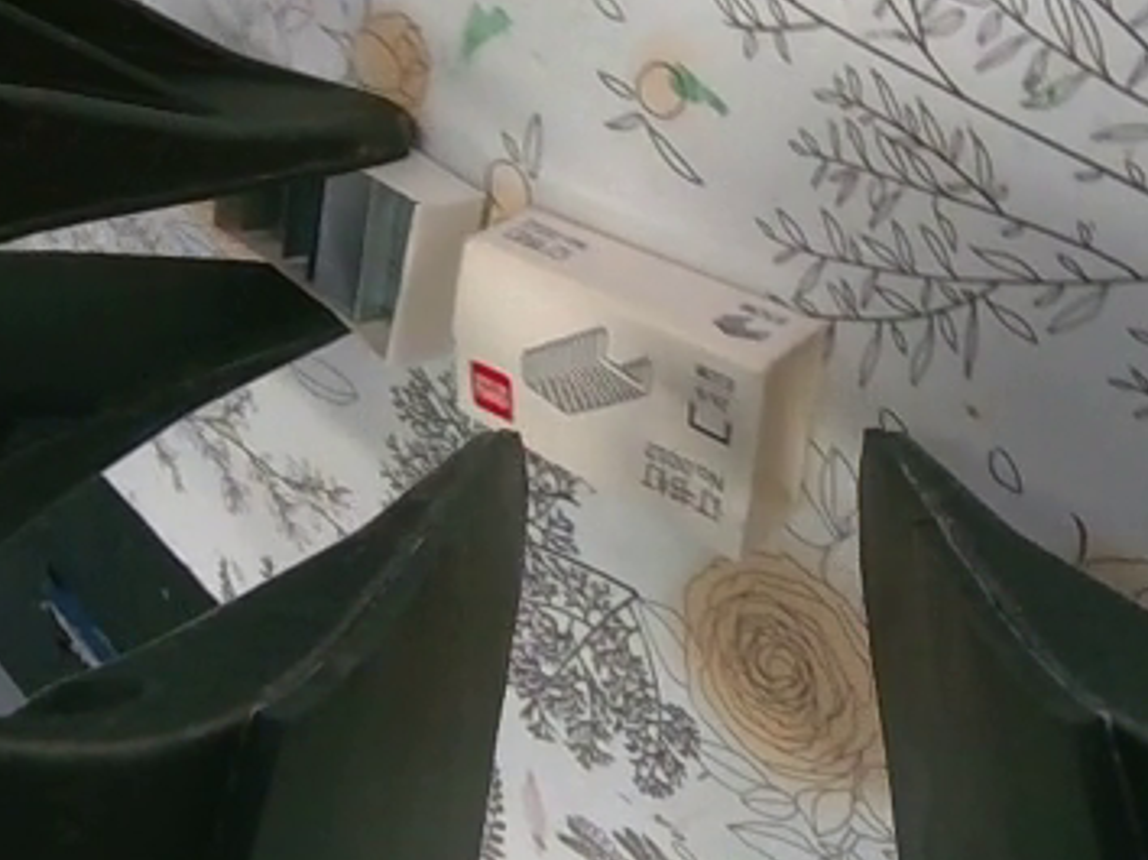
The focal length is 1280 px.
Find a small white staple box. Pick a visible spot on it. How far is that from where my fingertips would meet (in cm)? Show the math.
Where the fingertips would meet: pixel (689, 460), depth ≈ 14.9 cm
Small white staple box: pixel (659, 381), depth ≈ 17.1 cm
Ahead = object depth − fingertip depth = 17.1 − 14.9 = 2.2 cm
Right of the fingertips ≈ -0.4 cm
Down from the fingertips ≈ -0.8 cm
Straight-line distance = √(ahead² + right² + down²) = √(2.2² + (-0.4)² + (-0.8)²) = 2.4 cm
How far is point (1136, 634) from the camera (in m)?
0.087
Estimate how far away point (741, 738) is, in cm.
20.4
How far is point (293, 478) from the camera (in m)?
0.266
